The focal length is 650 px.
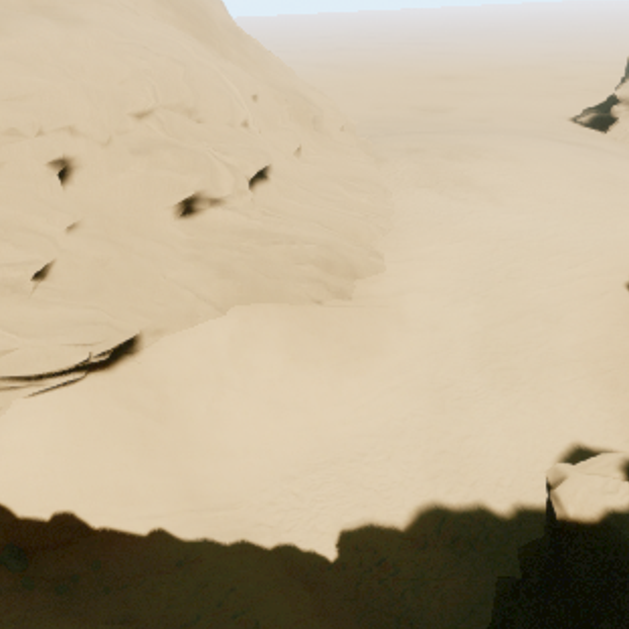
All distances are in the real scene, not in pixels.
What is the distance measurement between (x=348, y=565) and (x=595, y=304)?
19.3 meters

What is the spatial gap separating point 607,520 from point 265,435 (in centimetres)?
1604

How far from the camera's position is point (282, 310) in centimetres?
2649

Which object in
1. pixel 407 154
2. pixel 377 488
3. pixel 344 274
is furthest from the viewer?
pixel 407 154

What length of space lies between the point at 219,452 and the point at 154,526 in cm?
360

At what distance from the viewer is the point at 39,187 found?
70.2ft

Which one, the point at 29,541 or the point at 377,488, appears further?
the point at 377,488

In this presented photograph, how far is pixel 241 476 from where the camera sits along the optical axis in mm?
22658

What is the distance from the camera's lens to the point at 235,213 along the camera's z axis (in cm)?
2788

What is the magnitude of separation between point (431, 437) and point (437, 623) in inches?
284

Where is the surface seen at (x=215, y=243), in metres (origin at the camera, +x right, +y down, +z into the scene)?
(-4.03, -3.01, 26.29)

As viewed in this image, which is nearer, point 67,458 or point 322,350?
point 67,458

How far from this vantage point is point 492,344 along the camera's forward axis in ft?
96.2

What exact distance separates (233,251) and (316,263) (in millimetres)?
4276

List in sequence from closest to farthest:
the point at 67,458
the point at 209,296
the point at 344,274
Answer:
the point at 67,458 < the point at 209,296 < the point at 344,274

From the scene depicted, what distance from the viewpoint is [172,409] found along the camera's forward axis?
22.6 meters

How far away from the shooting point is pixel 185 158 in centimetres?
2481

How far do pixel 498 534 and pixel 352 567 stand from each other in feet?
17.0

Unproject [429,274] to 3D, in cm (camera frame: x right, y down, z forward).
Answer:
(587, -221, 3280)

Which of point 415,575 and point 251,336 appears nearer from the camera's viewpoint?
point 415,575

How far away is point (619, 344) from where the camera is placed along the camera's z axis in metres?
30.3

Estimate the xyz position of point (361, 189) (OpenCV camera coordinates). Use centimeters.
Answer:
(278, -760, 3778)

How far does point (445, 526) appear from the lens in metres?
22.5
